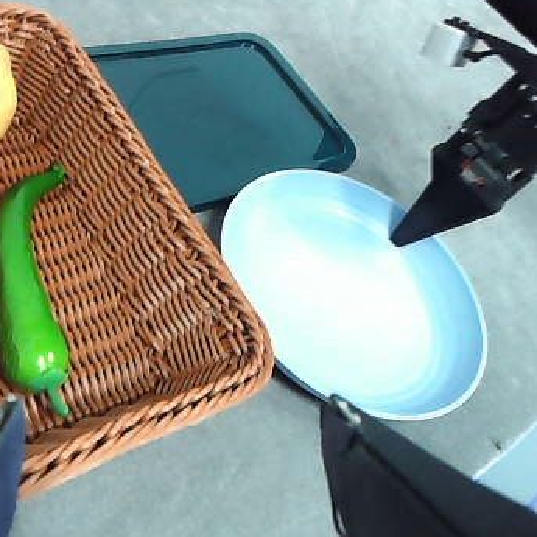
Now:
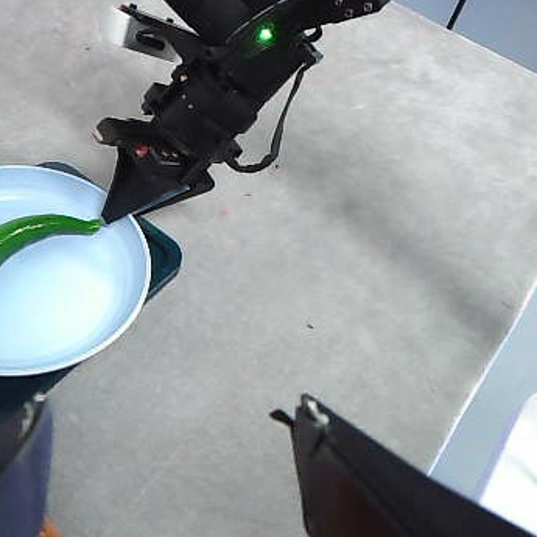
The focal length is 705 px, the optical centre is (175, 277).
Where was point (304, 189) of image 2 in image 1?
hidden
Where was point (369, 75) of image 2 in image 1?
out of view
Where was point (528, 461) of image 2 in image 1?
out of view
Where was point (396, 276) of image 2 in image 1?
out of view
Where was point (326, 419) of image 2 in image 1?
on the gripper
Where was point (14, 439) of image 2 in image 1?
on the gripper
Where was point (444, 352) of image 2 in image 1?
out of view
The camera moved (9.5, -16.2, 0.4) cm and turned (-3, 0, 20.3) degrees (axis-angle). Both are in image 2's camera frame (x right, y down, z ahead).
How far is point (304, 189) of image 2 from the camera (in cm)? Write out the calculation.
In image 1: hidden, so can't triangulate
Estimated depth ≈ 66.8 cm
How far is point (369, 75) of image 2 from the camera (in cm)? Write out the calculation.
In image 1: out of view, so can't triangulate
Estimated depth ≈ 80.2 cm
